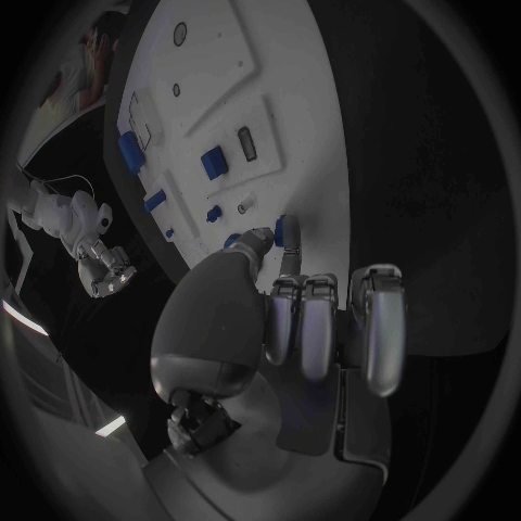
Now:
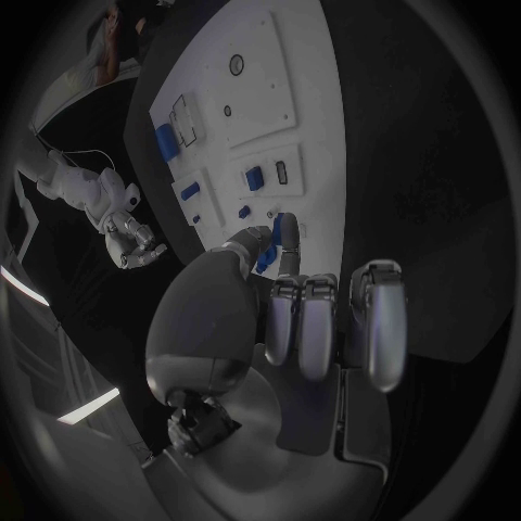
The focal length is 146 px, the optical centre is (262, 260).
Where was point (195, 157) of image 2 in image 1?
[158, 161]
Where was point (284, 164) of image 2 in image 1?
[249, 130]
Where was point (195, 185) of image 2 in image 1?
[161, 192]
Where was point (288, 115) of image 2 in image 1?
[243, 60]
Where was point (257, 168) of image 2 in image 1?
[217, 149]
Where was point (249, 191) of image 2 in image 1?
[210, 182]
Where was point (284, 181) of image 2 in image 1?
[253, 156]
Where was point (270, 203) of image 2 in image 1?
[242, 194]
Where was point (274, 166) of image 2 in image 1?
[236, 138]
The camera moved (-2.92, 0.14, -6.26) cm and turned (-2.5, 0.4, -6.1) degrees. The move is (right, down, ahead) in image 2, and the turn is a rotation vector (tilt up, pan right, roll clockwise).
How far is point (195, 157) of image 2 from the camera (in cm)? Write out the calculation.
Match in image 1: (158, 161)
Lens distortion: too large to triangulate
Depth ≈ 24.1 cm
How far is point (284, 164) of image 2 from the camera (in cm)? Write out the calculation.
Match in image 1: (249, 130)
Lens distortion: too large to triangulate
Depth ≈ 16.1 cm
